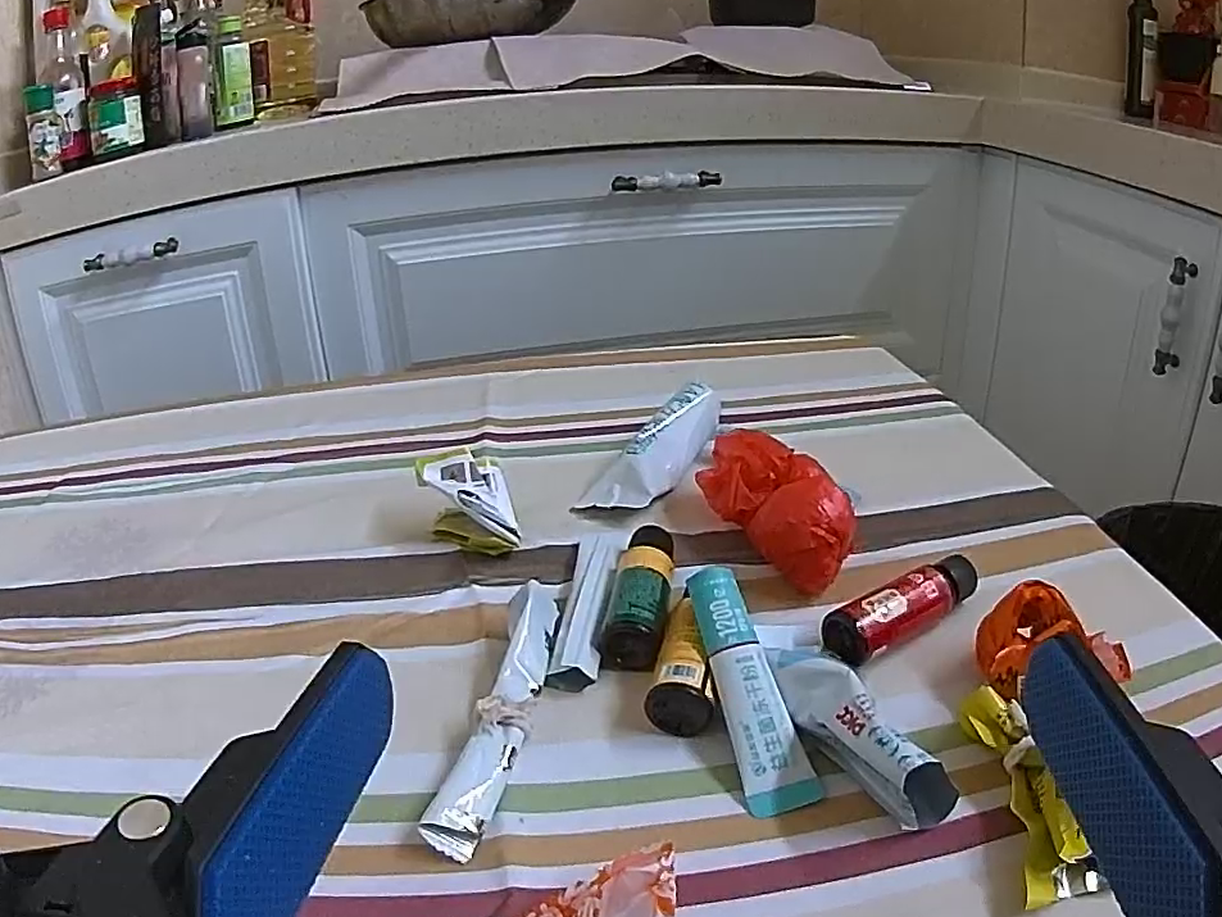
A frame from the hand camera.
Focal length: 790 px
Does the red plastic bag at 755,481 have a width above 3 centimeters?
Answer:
Yes
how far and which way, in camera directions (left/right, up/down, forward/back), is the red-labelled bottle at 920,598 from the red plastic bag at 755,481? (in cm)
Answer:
Right: 6.0 centimeters, down: 4.2 centimeters and back: 5.8 centimeters
